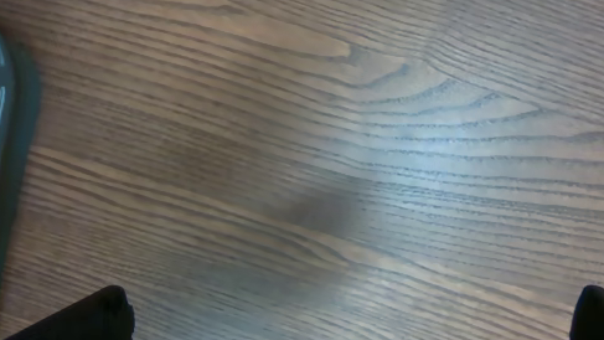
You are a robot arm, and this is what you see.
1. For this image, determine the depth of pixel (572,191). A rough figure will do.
Approximately 25 cm
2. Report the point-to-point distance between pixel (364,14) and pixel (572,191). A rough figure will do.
Approximately 18 cm
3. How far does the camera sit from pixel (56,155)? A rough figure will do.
Approximately 27 cm
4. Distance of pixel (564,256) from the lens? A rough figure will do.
Approximately 26 cm
